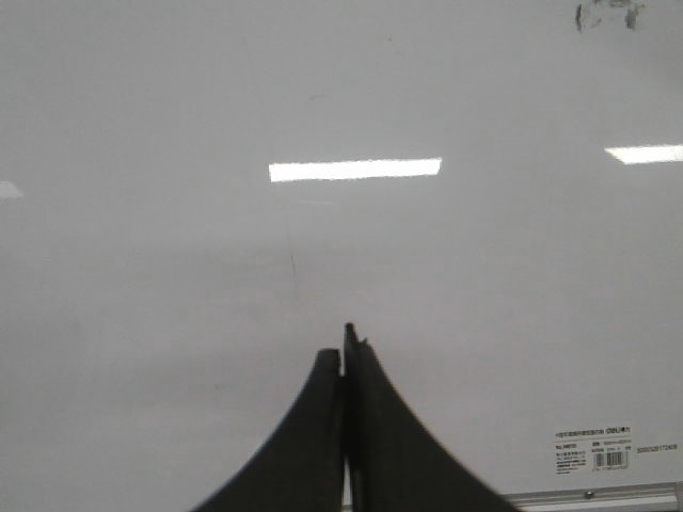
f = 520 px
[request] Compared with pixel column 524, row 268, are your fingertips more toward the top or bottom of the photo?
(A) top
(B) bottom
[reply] B
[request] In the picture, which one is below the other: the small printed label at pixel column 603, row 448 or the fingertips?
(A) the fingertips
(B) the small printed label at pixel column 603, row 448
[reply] B
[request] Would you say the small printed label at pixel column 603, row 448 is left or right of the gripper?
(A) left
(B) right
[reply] B
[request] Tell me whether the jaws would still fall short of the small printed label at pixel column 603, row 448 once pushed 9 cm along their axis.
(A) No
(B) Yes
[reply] B
